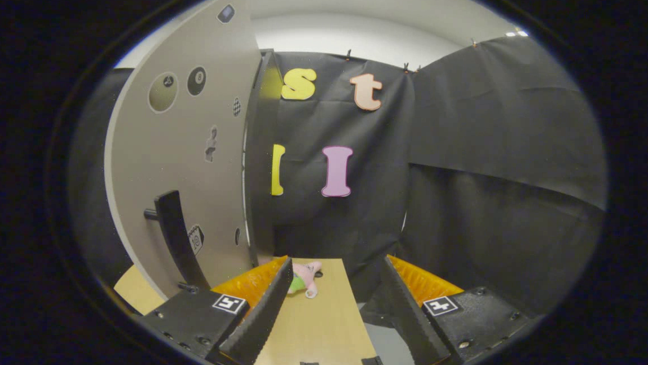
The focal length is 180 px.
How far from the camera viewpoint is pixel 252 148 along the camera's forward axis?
387mm

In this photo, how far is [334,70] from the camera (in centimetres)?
83.6

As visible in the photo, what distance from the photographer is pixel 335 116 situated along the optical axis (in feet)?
2.906

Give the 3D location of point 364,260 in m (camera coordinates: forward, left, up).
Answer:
(1.065, -0.259, -0.580)

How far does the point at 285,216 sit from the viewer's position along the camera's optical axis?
0.985 m

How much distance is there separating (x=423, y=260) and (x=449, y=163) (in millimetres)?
559

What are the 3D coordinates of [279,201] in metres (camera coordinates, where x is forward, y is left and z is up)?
(0.968, 0.244, -0.120)

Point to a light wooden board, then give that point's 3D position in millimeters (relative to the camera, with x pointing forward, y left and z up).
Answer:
(320,321), at (431, 24, -534)

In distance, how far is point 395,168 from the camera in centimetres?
93.6

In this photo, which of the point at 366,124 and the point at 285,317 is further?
the point at 366,124

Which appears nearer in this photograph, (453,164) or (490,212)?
(490,212)

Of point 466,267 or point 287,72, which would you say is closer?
point 466,267

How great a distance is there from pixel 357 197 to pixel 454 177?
527mm

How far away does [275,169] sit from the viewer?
3.076 feet

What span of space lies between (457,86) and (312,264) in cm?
112.8

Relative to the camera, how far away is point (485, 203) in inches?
17.56

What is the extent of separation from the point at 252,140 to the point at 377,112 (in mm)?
742

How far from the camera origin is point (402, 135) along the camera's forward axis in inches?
35.32

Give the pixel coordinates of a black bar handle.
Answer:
(174, 239)
